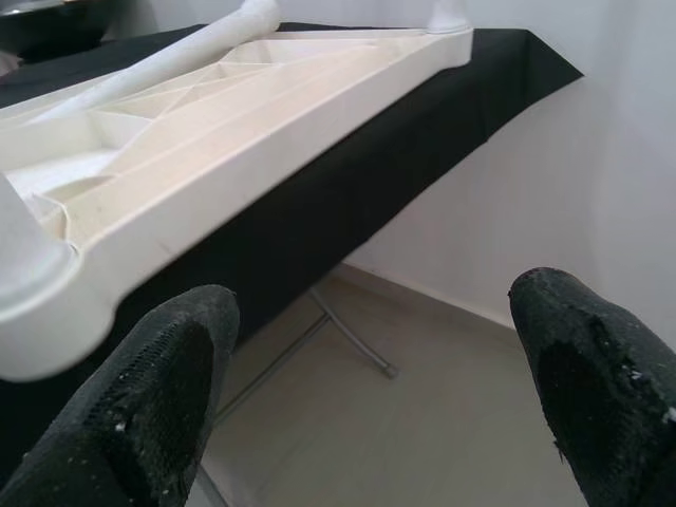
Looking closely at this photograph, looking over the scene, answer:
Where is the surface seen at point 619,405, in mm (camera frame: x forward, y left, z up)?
(63, -42, -23)

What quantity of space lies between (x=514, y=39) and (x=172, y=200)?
529mm

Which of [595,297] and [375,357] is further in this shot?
[375,357]

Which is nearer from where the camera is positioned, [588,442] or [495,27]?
[588,442]

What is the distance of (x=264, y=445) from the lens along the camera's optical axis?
0.840 meters

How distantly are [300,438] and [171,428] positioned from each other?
84.7 centimetres

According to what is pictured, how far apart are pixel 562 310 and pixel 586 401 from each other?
1.7cm

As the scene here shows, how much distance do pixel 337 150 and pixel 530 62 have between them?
1.370 feet

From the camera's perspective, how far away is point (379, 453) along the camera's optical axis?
2.674ft

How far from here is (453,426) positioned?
2.707 feet

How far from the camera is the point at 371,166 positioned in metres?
0.370

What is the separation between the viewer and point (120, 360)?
0.066 metres

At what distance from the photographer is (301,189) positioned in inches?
12.22

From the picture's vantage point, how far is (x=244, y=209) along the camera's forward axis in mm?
272

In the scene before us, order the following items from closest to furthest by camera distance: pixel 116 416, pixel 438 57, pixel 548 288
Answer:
pixel 116 416
pixel 548 288
pixel 438 57

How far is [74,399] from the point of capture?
6.2 centimetres

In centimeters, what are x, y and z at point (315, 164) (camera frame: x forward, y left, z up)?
(32.0, 1.7, 6.3)

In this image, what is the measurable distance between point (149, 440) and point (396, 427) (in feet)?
2.787

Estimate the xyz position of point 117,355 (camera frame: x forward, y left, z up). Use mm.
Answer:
(68, 35, -17)

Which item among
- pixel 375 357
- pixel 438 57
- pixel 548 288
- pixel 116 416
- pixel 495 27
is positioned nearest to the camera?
pixel 116 416

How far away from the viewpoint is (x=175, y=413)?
70 millimetres

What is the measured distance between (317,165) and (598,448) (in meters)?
0.276

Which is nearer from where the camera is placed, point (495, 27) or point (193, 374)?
point (193, 374)
